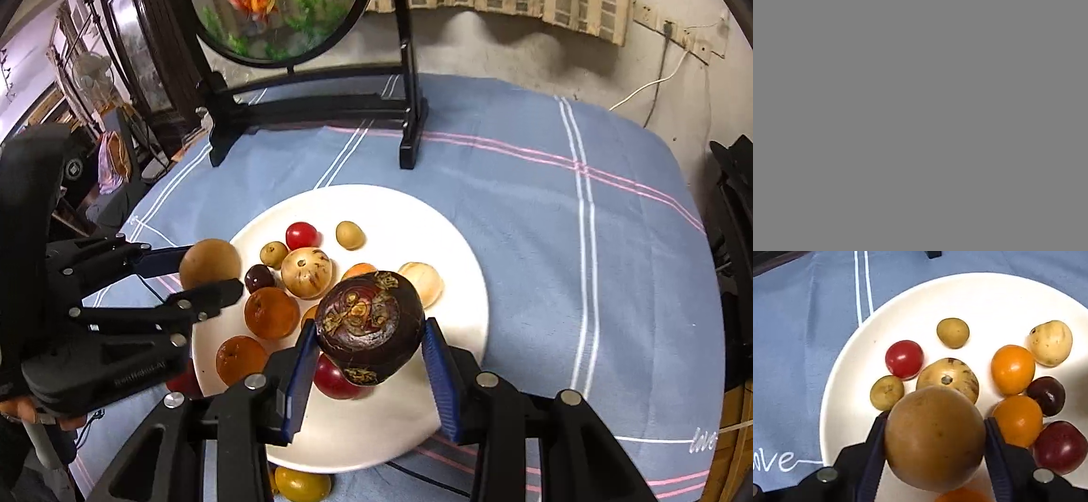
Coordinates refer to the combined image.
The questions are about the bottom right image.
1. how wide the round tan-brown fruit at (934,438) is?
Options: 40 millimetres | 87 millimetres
40 millimetres
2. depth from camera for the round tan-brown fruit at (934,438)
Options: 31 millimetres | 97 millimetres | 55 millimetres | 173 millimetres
97 millimetres
